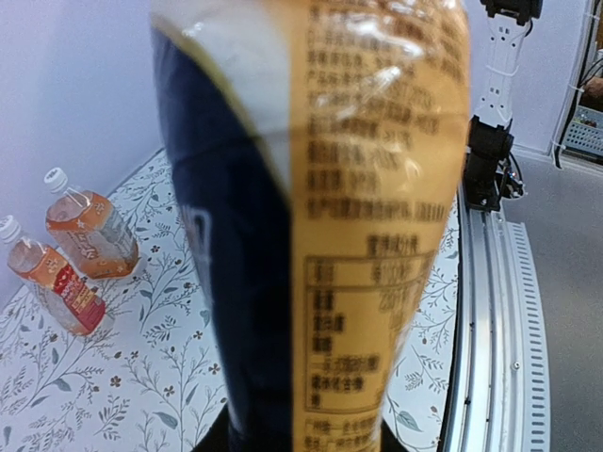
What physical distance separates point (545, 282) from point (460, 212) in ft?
0.642

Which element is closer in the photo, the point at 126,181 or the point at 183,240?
the point at 183,240

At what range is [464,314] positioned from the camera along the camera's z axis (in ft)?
1.221

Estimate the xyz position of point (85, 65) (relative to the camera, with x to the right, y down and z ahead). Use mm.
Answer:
(-450, -331, 520)

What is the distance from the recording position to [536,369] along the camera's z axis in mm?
294

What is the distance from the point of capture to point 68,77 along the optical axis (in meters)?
0.490

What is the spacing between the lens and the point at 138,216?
1.884 ft

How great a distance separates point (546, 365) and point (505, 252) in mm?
198

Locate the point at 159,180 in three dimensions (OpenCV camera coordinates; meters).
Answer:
(-0.308, -0.092, 0.664)

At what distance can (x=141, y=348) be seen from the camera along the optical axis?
364 millimetres

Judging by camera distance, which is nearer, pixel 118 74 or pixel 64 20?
pixel 64 20

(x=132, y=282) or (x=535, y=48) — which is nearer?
(x=132, y=282)

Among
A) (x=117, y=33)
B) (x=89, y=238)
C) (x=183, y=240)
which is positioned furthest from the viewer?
(x=117, y=33)

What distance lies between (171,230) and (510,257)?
22.46 inches

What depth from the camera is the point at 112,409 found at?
11.77 inches

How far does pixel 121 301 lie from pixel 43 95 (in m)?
0.426

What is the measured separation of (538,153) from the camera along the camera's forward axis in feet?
2.158

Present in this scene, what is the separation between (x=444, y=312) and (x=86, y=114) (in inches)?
29.67

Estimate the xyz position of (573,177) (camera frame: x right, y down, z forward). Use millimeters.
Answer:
(672, -109, 582)

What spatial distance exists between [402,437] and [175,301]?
1.109ft

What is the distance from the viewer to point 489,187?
54.3cm

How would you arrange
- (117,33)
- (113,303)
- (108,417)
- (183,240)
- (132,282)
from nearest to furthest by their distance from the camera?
(108,417), (113,303), (132,282), (183,240), (117,33)

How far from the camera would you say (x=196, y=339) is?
1.233 ft
